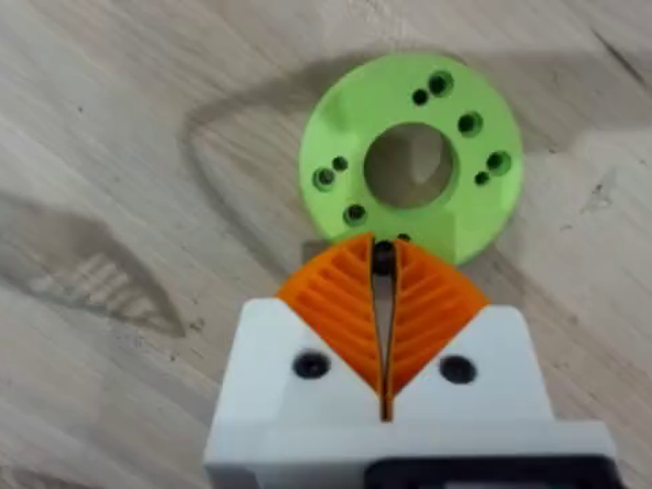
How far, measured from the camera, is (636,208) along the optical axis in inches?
8.19

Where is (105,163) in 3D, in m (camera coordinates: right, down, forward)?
(-0.094, -0.035, 0.223)

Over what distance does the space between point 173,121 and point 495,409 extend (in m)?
0.17

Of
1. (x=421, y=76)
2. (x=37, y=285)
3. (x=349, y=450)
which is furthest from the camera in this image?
(x=37, y=285)

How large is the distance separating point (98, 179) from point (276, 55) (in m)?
0.10

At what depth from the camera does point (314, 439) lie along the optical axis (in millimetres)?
115

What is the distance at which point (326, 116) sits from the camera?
191 mm

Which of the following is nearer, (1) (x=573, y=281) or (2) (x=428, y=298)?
(2) (x=428, y=298)

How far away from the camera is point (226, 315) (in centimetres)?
23.5

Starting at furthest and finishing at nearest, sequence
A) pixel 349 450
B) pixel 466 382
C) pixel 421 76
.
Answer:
pixel 421 76
pixel 466 382
pixel 349 450

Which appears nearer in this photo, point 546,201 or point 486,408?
point 486,408

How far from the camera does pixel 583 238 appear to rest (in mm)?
213

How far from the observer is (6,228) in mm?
233

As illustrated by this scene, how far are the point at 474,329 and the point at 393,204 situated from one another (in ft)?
0.26

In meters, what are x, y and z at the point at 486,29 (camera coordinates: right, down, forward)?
(0.065, -0.088, 0.195)

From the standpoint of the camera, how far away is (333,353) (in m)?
0.14

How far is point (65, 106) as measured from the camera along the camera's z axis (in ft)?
0.71

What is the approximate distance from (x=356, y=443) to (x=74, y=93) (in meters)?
0.19

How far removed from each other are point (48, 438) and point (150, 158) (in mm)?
151

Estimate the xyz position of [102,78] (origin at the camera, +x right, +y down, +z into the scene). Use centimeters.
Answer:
(-9.2, -6.9, 21.4)

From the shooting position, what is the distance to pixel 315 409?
4.95 inches

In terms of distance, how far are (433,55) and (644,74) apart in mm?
88
